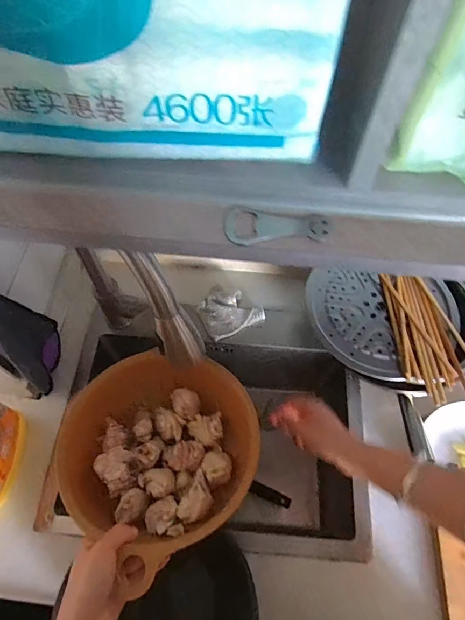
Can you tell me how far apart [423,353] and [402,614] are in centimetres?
36.1

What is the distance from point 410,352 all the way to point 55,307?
0.64m

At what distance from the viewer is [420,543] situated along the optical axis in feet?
1.86

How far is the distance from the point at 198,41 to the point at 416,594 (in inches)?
27.03

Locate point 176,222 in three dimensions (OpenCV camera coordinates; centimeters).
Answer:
(-4.1, -6.4, 28.6)

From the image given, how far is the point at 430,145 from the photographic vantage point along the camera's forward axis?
0.28 meters

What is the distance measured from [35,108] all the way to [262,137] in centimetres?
14.6

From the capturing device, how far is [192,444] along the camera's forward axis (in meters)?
0.52

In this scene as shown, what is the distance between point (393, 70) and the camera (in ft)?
0.68

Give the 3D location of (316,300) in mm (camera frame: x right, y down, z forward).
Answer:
(140, -16, 650)

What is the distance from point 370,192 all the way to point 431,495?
12.61 inches

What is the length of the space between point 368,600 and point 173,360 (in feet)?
1.45

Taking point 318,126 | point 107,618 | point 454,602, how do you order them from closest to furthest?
point 318,126 → point 107,618 → point 454,602

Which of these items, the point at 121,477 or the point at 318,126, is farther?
the point at 121,477

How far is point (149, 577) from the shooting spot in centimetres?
38.4

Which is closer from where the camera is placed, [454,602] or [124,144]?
[124,144]

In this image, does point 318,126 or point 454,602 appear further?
point 454,602

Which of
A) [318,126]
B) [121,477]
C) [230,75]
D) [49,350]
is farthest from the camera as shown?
[49,350]

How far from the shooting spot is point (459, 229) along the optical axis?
0.28 m

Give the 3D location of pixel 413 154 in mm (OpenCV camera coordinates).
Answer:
(130, -113, 283)

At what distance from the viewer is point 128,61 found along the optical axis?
0.707ft

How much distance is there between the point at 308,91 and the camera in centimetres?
22.8

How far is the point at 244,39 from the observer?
203 millimetres
